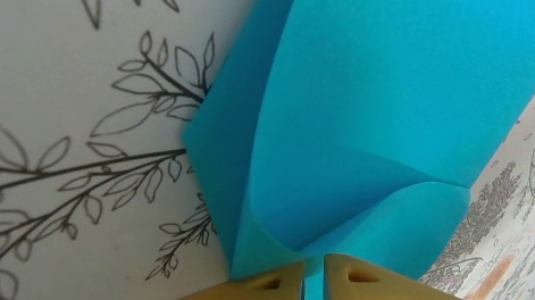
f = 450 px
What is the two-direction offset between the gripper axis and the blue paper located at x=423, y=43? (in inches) Move the gripper 0.7in right and 1.9in up.
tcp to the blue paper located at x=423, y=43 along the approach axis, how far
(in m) Around 0.006m forward.
